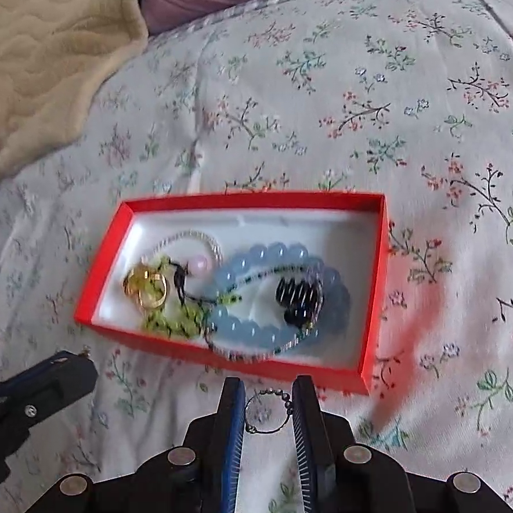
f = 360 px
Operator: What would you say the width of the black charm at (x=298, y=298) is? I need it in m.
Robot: 0.020
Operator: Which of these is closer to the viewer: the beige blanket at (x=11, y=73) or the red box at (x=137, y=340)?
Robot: red box
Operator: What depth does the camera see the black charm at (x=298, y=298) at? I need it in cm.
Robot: 17.2
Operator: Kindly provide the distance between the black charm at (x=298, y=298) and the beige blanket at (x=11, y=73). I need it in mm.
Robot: 742
